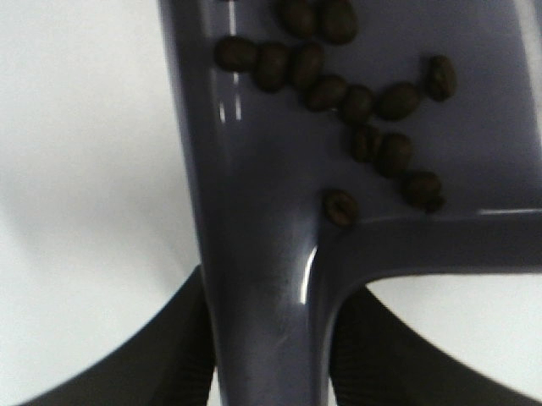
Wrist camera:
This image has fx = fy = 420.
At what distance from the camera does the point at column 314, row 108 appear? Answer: 4.9 inches
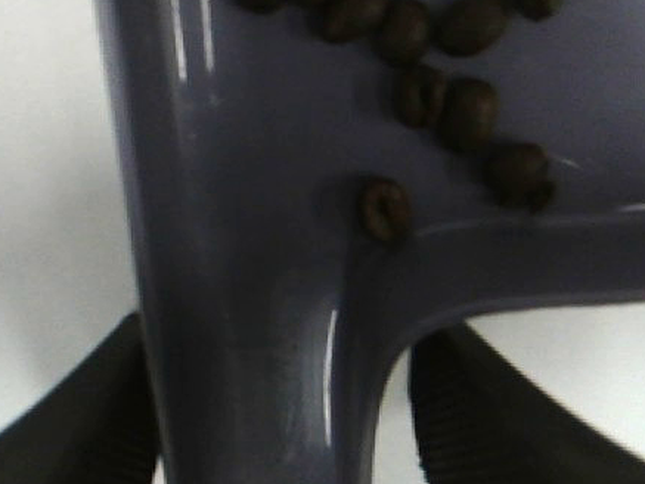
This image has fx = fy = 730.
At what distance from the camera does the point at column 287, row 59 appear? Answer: 5.2 inches
